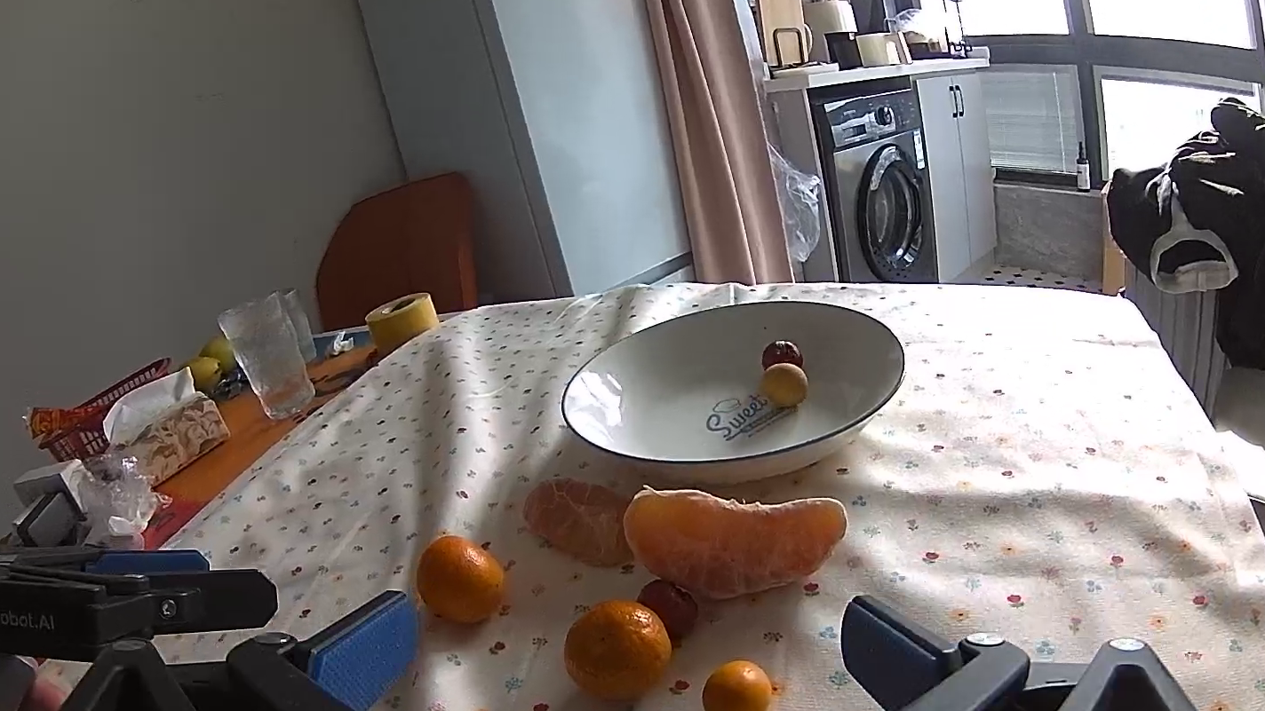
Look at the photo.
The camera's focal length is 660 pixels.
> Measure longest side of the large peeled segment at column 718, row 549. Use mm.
around 88 millimeters
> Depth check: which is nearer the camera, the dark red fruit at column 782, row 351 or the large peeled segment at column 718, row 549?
the large peeled segment
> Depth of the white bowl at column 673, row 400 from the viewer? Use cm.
around 43.8 centimeters
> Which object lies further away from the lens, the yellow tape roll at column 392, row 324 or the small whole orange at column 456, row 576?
the yellow tape roll
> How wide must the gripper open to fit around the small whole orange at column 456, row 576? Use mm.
around 42 millimeters
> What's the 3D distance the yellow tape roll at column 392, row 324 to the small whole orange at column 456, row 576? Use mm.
around 489 millimeters
